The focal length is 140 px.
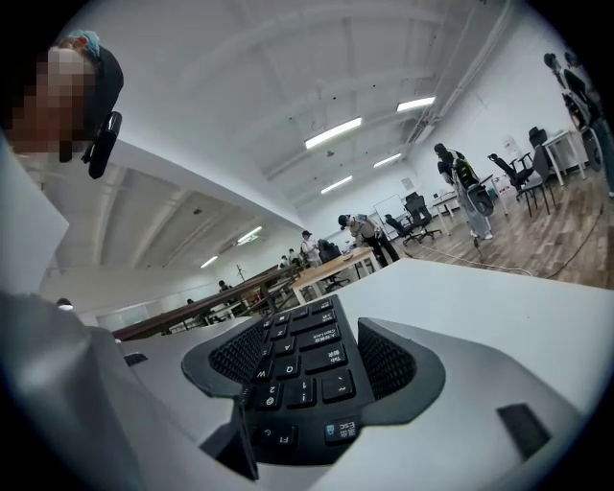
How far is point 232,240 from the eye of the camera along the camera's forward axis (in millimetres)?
6139
